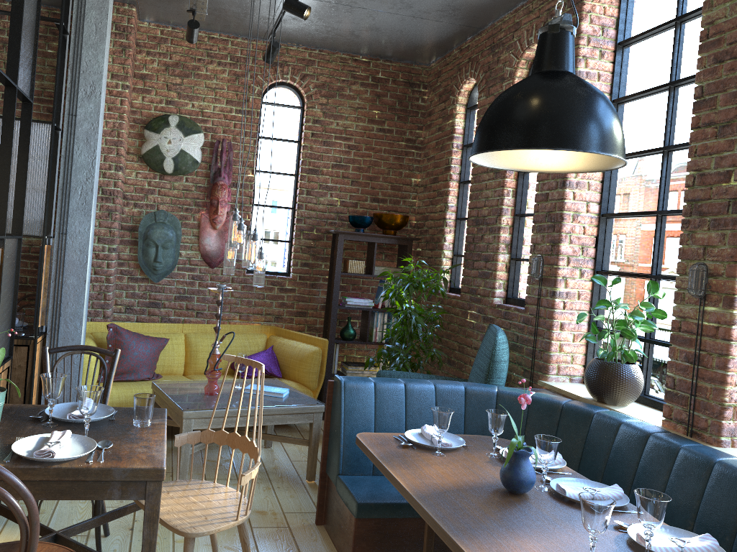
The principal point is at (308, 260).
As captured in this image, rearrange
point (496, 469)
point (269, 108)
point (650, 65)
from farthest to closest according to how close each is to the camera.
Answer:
1. point (269, 108)
2. point (650, 65)
3. point (496, 469)

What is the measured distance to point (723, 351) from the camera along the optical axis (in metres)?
2.60

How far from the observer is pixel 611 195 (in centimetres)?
378

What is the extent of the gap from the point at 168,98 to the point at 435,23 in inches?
91.5

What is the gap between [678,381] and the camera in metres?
2.82

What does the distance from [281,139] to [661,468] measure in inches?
163

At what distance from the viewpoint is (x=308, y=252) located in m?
5.82

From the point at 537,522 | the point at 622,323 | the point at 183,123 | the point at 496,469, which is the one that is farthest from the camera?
the point at 183,123

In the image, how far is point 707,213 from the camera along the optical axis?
2.74 m

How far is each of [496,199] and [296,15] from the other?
189 centimetres

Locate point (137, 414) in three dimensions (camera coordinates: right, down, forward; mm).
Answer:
(-669, 609, 2495)

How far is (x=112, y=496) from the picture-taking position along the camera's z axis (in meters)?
2.07

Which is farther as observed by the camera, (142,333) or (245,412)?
(142,333)

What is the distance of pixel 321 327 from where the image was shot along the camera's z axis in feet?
19.3

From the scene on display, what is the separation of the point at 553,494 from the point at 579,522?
24 cm

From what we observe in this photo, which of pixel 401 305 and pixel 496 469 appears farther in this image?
pixel 401 305

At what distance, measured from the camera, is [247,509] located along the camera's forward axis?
8.00 feet

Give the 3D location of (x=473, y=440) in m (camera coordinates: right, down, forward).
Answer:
(0.78, 0.84, 2.96)

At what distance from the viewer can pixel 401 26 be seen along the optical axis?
506cm

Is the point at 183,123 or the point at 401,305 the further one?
the point at 183,123

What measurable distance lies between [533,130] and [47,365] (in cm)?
239

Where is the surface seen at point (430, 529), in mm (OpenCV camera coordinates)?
(507, 1119, 2627)

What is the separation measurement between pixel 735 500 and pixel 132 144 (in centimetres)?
479
